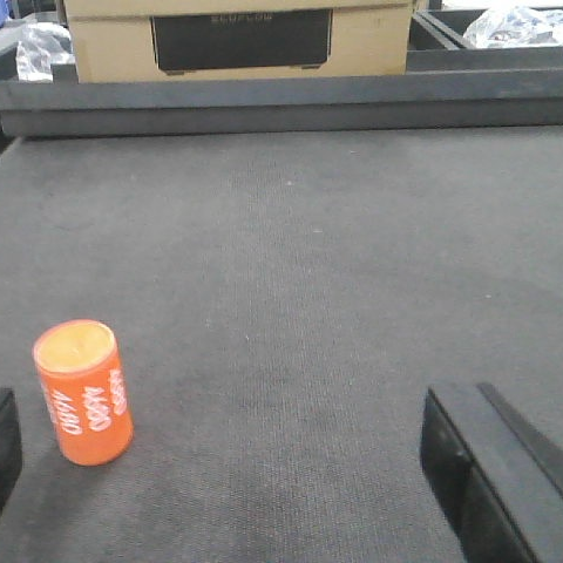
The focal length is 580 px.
**Question:** Poking the cardboard box seen at [128, 40] so it moves away from the image's vertical centre line: right or left side?
**Answer:** Right.

**Question:** If the orange cylinder seen at [76, 354] were pushed sideways toward the image's middle, would it go left or right?
**Answer:** Right.

